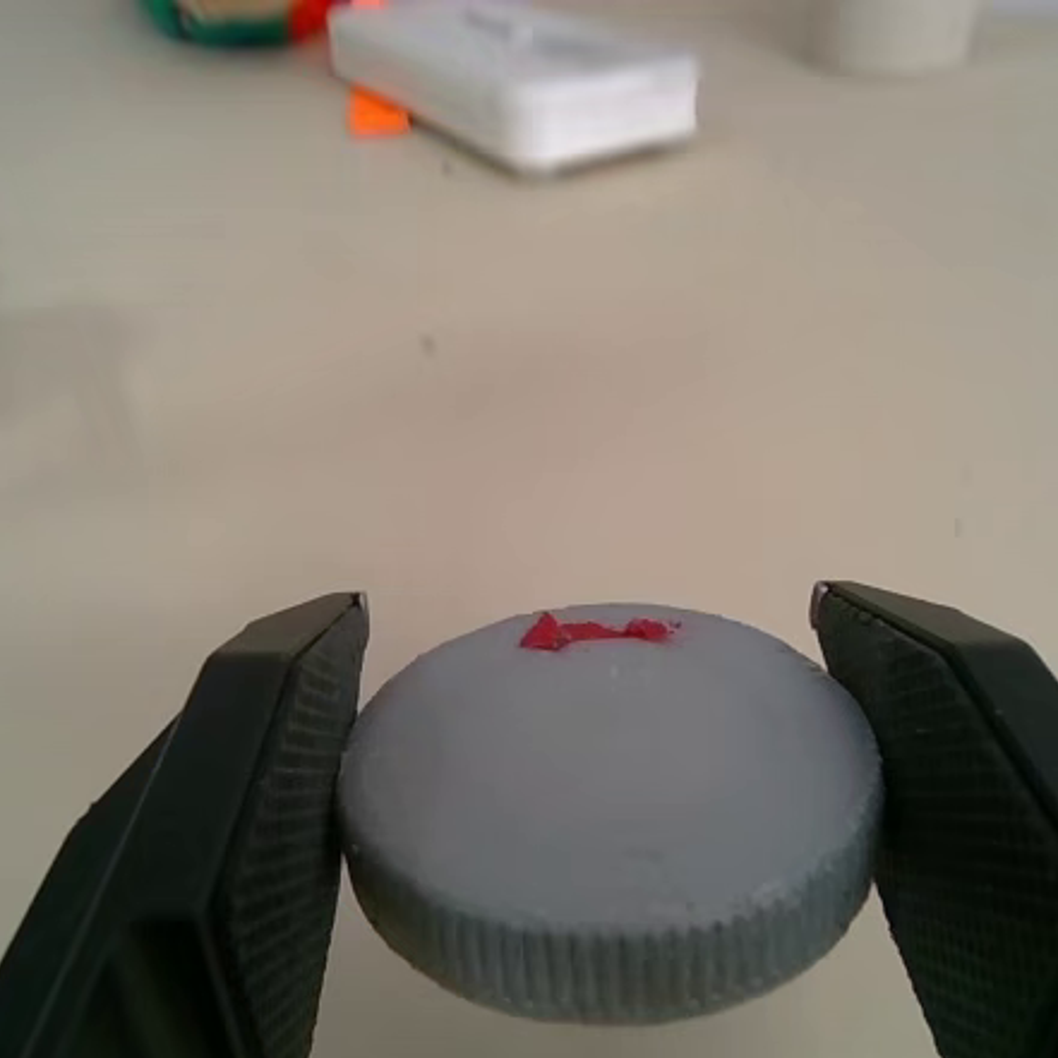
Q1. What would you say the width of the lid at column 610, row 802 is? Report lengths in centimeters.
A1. 4.3 centimeters.

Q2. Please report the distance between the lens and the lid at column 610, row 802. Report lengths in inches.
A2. 2.9 inches.

